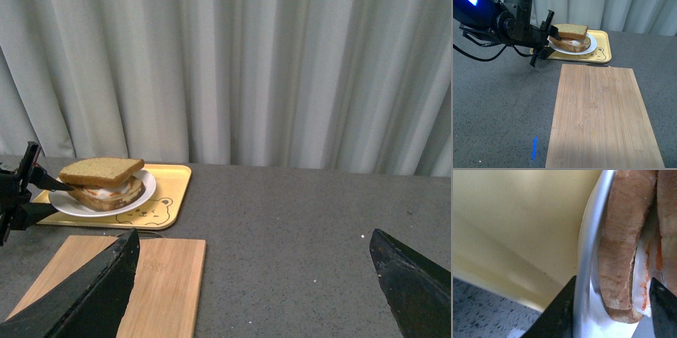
Operator: I need the offset from my fingertips to the plate at (592, 237) along my own left/right, up/down and forward/back axes.
Robot: left 0.9cm, up 3.4cm and back 1.0cm
